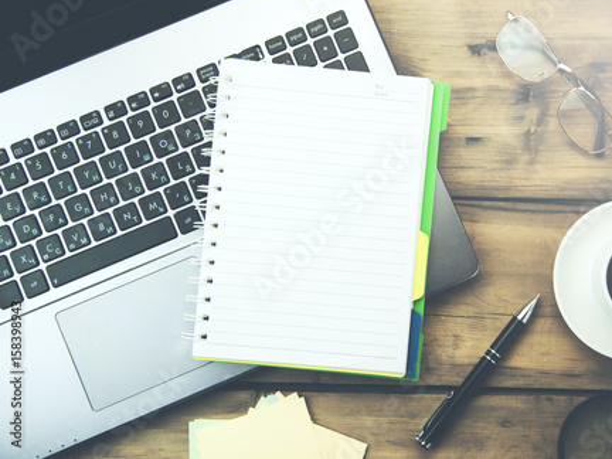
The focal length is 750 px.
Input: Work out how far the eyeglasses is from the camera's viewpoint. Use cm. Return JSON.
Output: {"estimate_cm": 58.2}
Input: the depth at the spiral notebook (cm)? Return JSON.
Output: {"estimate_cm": 53.1}
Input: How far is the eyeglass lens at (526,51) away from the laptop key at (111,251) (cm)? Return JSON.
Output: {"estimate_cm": 34.2}
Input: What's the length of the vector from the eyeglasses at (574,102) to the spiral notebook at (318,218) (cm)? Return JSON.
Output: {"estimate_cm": 22.1}
